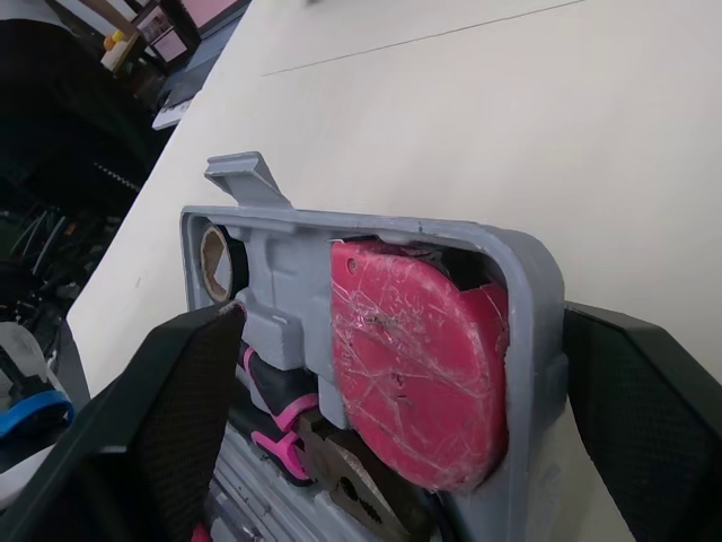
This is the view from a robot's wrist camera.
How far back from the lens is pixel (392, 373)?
It's 9.8 cm away.
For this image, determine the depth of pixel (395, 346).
Approximately 9.6 cm.
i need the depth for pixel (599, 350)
About 7.6 cm from the camera.
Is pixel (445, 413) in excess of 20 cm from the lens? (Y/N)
N
